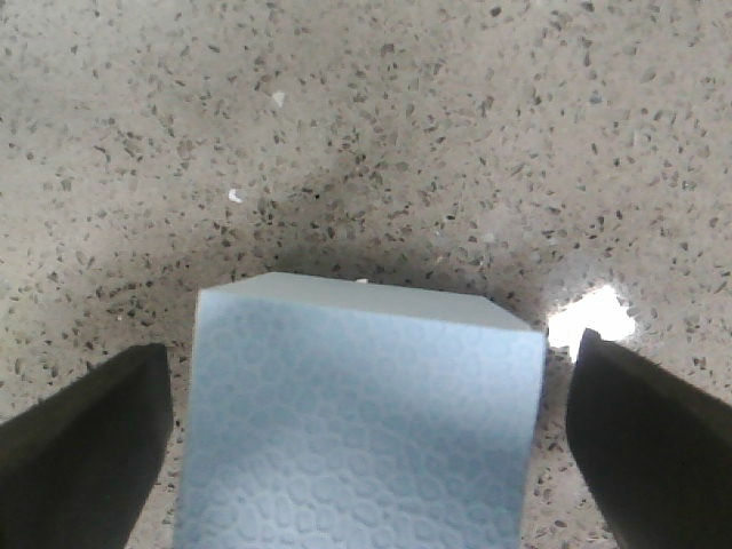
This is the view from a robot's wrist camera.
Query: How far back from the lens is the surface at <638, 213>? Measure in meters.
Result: It's about 0.151 meters away.
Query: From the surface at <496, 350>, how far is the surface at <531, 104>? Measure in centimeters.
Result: Roughly 8.5 centimeters in a straight line.
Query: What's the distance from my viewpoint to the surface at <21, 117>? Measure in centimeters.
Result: Depth: 16.0 centimeters.
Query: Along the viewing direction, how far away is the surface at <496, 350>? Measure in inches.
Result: Roughly 3.7 inches from the viewpoint.
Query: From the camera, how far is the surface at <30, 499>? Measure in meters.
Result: Roughly 0.063 meters.
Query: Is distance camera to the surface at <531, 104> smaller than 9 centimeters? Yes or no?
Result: No
